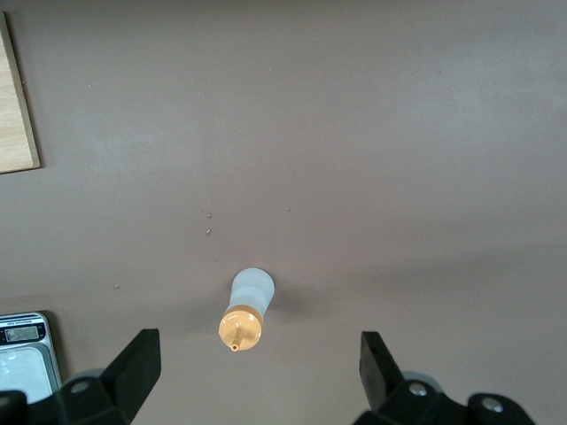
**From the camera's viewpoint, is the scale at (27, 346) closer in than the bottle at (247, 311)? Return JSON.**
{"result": false}

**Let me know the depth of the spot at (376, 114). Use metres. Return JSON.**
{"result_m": 0.540}

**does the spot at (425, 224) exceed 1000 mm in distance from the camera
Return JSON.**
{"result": false}

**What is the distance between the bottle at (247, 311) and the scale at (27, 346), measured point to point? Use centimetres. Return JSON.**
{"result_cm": 43.0}

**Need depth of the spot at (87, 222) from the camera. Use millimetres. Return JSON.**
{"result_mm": 574}

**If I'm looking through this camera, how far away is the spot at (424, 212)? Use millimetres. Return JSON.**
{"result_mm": 558}

